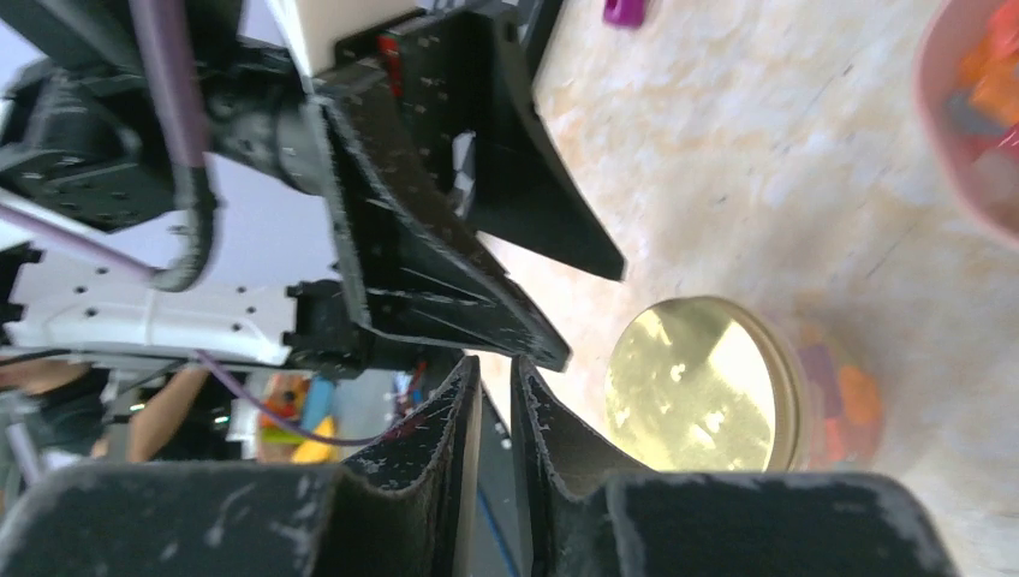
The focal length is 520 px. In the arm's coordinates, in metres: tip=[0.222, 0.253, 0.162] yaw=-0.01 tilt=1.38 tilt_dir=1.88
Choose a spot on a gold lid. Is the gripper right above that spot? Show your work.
Gold lid: pixel (698, 379)
Spot straight below the gripper: (689, 387)
Error right in the image: about 0.004 m
Error up in the image: about 0.002 m
Image right, in the arm's axes = (cos(yaw), sin(yaw)) = (cos(-0.01), sin(-0.01)) = (1.000, -0.010)
Image up, in the arm's axes = (-sin(yaw), cos(yaw)) = (0.010, 1.000)
Move = error right * image right + error up * image up = 0.004 * (1.000, -0.010) + 0.002 * (0.010, 1.000) = (0.004, 0.002) m
New position = tip + move = (0.222, 0.253) + (0.004, 0.002) = (0.226, 0.255) m
Length of the move = sqrt(0.004^2 + 0.002^2) = 0.004 m
Lined up (within 0.02 m)? 0.004 < 0.02, so yes
